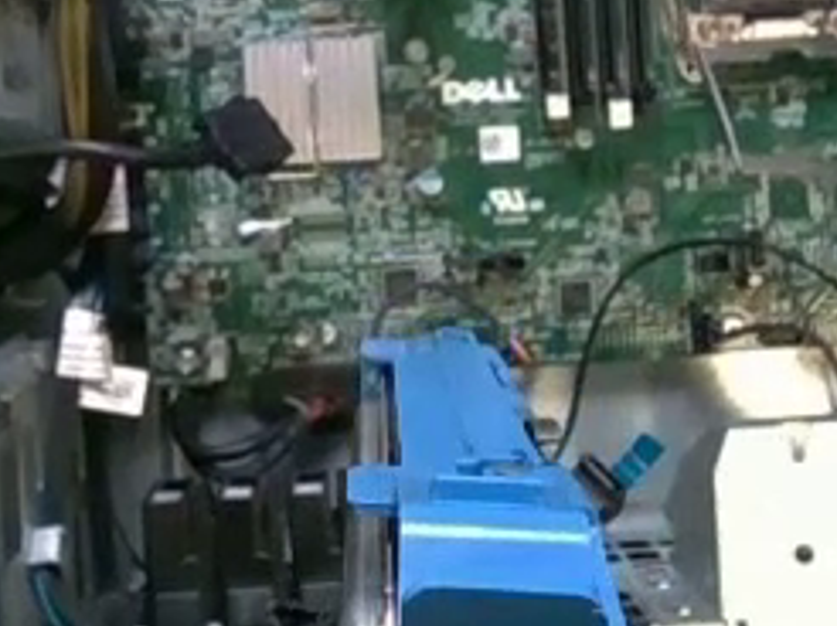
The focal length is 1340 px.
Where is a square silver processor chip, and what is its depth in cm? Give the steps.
Position in the image: (321, 83)
Opposite edges: (314, 35), (314, 165)
Size in the image = 165 − 35 = 130 px
Real size ≈ 4.3 cm
Distance from the camera = focal length × real size ÷ size in the image = 1340 × 4.3 ÷ 130 = 44.3 cm
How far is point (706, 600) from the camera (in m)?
0.383
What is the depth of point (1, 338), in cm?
39.3
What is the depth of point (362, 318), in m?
0.454
